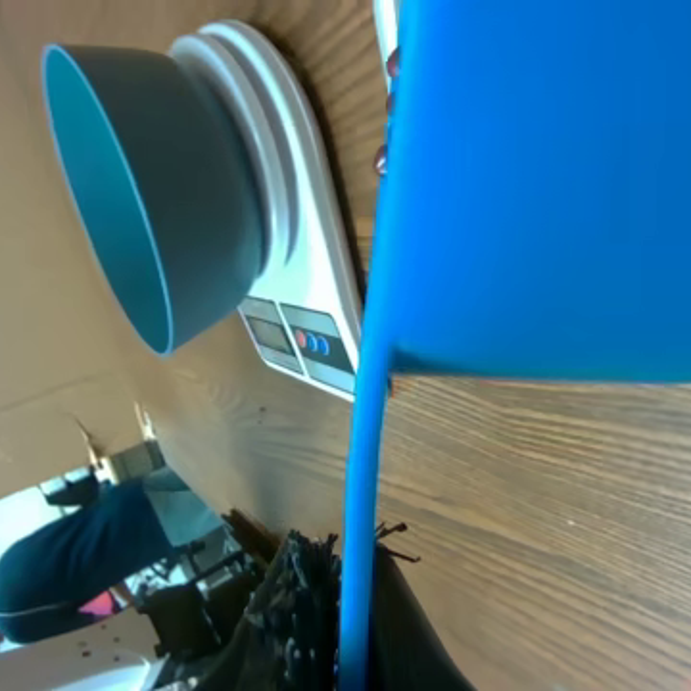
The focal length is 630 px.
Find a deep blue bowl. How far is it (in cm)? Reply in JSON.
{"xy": [154, 164], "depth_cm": 26.6}
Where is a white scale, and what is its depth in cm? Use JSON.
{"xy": [300, 308], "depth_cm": 37.2}
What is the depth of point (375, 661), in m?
0.06
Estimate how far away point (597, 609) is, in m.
0.27
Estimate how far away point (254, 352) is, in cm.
53.3
